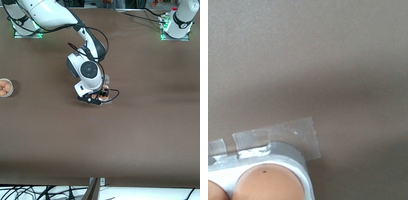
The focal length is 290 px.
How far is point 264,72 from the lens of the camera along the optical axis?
19.3 centimetres

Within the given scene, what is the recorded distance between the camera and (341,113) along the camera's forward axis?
200 mm

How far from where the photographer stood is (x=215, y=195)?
159mm

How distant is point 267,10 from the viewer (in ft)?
0.614

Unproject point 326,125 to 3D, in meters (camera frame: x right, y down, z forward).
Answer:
(0.012, 0.018, 0.201)

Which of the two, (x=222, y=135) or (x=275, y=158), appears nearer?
(x=275, y=158)

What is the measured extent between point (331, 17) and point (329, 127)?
0.238 ft

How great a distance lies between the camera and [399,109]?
7.97 inches

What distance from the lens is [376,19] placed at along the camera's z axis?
0.193 metres

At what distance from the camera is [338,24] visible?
0.191 metres

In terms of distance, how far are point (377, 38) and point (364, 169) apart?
0.090 meters

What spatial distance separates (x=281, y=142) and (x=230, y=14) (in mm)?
91

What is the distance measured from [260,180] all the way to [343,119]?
0.073m

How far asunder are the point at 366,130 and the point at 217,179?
10.4 cm

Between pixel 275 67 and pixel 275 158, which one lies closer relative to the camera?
pixel 275 158

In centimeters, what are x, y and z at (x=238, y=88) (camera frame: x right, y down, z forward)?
(-4.7, -0.8, 19.4)

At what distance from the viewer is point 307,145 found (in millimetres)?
202

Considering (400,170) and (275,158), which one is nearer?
(275,158)

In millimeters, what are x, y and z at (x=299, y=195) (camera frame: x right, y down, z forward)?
(-5, 54, 162)

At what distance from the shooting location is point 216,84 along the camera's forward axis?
0.631 feet

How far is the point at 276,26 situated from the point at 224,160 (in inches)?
3.68
